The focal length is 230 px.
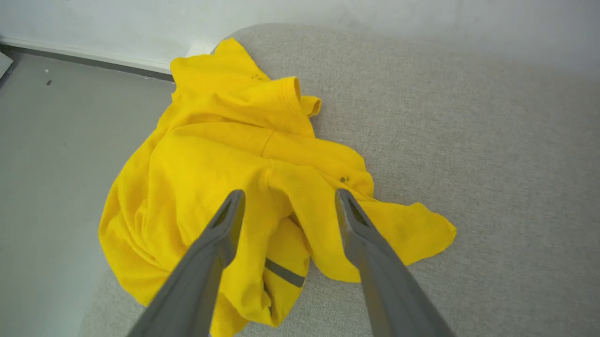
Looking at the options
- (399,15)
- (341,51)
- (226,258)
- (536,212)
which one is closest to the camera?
(226,258)

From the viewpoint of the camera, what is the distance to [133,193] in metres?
0.18

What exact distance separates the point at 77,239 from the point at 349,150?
2.716 feet

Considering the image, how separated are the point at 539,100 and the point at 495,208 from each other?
15.8 centimetres

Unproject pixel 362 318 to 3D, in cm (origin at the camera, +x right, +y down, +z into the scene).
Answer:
(4.7, 11.6, 17.0)

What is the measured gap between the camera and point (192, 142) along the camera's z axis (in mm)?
179

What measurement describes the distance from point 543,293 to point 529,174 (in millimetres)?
101

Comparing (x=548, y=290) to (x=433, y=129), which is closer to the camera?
(x=548, y=290)

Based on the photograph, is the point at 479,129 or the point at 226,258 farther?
the point at 479,129

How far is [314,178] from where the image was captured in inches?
6.59

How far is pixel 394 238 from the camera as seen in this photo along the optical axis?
176mm

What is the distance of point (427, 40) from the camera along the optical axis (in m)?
0.36

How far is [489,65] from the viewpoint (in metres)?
0.27

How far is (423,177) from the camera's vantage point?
0.21m

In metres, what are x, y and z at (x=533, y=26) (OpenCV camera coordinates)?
(0.307, -0.180, 0.282)

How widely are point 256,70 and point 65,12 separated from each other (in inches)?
31.03

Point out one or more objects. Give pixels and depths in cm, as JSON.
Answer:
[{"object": "floor", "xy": [47, 164], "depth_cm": 74.7}]

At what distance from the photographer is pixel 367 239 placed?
0.245 ft
